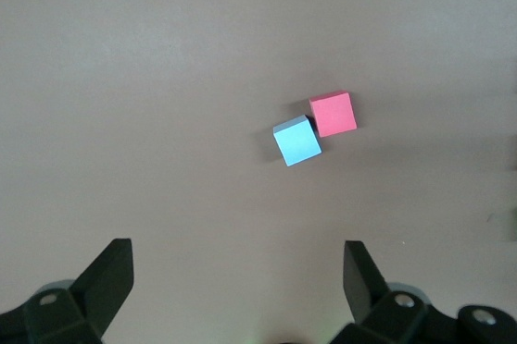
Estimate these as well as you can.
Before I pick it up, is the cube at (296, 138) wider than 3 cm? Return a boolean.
True
